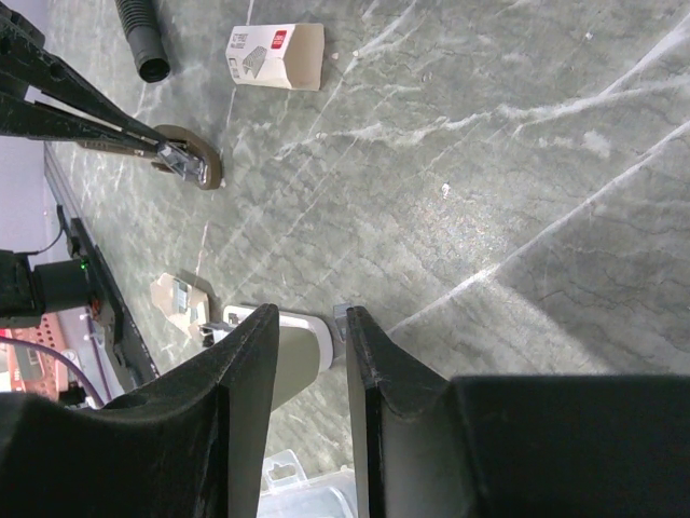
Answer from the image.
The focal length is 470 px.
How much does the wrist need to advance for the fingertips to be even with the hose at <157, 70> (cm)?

23.7 centimetres or so.

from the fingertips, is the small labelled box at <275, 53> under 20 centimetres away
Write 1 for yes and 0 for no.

1

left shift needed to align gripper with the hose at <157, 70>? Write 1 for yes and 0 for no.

1

